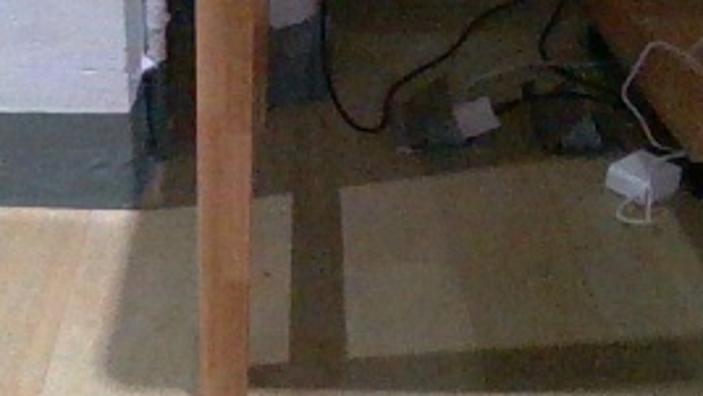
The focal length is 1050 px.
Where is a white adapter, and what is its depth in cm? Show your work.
Location: (643, 179)
Opposite edges: (609, 166), (674, 188)
Apparent span = sqrt((674 - 609)^2 + (188 - 166)^2) = 69 px
True span: about 7.0 cm
Distance from the camera = focal length * true span / apparent span = 1050 * 7.0 / 69 = 106.5 cm
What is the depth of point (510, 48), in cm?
141.0
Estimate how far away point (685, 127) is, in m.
1.12
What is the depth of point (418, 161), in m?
1.16
